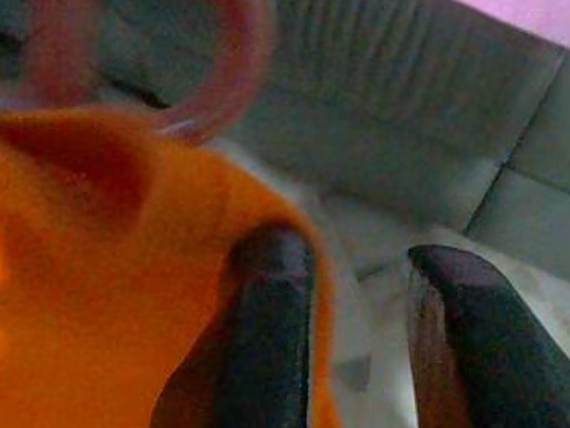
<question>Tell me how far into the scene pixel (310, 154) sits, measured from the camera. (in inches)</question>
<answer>35.7 in.</answer>
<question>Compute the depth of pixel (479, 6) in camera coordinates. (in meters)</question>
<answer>0.595 m.</answer>
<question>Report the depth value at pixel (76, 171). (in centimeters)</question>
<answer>9.8 cm.</answer>
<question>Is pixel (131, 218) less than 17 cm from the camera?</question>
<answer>Yes.</answer>
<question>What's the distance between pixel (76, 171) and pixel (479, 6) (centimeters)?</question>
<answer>57.8 cm.</answer>
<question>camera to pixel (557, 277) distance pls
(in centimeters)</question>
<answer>92.6 cm.</answer>
